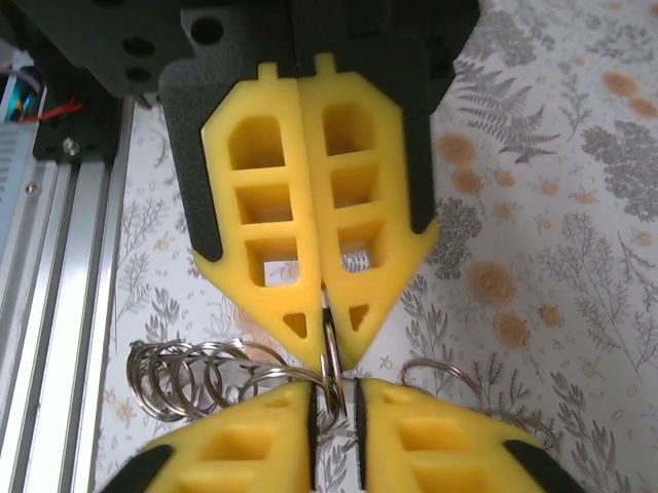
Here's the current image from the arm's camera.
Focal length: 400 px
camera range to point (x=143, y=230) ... 0.345 meters
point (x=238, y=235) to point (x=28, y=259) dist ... 0.336 meters
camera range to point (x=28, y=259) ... 0.327 meters
